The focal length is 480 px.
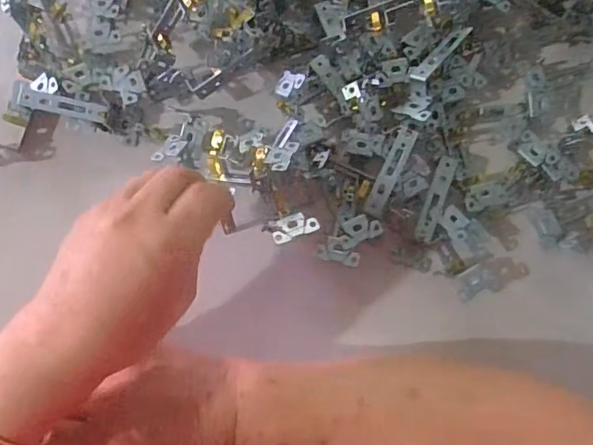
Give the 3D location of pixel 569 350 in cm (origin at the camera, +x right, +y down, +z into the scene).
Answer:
(22.0, 10.3, 38.9)

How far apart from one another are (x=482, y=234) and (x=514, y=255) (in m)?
0.041

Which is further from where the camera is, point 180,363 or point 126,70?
point 126,70

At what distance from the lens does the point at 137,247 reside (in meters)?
0.239

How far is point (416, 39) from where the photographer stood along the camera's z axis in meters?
0.388

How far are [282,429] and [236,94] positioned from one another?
261 mm

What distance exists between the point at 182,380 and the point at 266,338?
0.073 m

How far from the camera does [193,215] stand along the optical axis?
257 mm

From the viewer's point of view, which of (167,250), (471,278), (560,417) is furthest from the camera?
(471,278)

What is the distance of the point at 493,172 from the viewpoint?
0.395 m

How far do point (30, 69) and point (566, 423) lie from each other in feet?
1.505

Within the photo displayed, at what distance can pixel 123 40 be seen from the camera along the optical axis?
0.402m

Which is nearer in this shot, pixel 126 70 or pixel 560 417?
pixel 560 417

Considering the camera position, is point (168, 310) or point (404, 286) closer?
point (168, 310)

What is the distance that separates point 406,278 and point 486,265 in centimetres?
6.2

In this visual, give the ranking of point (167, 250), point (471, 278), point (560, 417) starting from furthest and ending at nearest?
point (471, 278) > point (560, 417) > point (167, 250)

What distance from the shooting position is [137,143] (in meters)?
0.394

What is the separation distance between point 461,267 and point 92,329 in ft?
0.858

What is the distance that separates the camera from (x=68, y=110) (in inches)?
14.68

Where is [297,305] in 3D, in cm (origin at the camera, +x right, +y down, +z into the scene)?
(0.1, 6.5, 37.2)

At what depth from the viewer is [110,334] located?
0.787 feet

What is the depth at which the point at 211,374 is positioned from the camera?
32.8 cm

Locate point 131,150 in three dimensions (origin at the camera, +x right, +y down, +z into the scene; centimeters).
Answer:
(-13.4, -5.9, 39.5)
